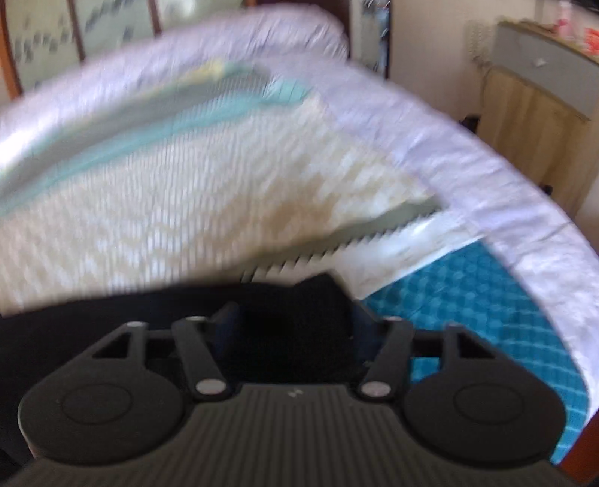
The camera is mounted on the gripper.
the surface at x=130, y=150 distance from viewpoint - 33.8 cm
proximity winner the surface at x=473, y=108 vs the surface at x=512, y=184 - The surface at x=512, y=184
3D distance between the surface at x=512, y=184 and the surface at x=290, y=332 - 25.5 cm
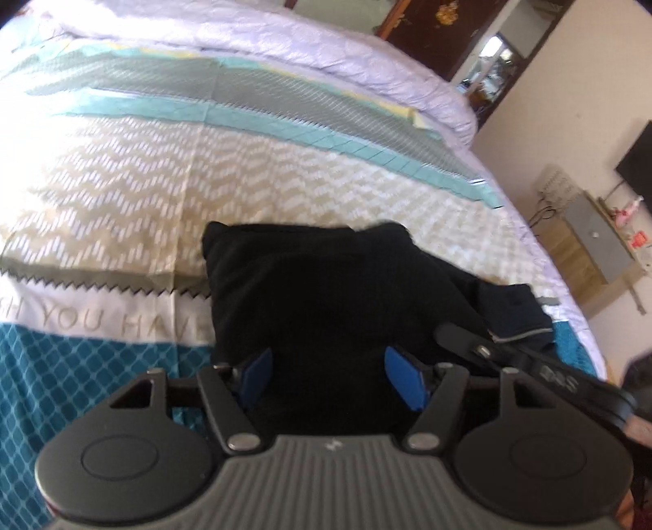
the surface at x=459, y=75 distance from viewpoint - 211.2 cm
proximity winner the surface at x=518, y=188 vs the surface at x=473, y=391 - The surface at x=473, y=391
3D distance between the surface at x=518, y=188 and the surface at x=459, y=75 - 140.3 cm
